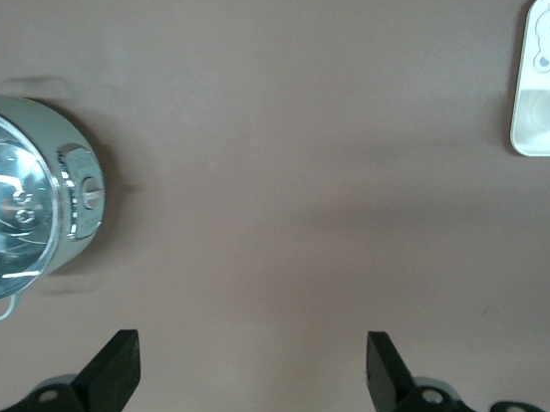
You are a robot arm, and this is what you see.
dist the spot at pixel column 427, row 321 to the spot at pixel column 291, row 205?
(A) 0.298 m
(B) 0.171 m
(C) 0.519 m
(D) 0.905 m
(A)
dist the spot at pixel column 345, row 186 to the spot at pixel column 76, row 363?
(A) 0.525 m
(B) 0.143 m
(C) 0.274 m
(A)
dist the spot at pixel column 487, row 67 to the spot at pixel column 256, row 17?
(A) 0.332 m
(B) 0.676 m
(A)
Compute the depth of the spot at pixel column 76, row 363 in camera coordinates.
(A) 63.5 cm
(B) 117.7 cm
(A)
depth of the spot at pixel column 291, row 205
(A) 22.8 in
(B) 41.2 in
(A)
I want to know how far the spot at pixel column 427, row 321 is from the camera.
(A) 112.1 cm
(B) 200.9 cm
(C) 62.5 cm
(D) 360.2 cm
(C)
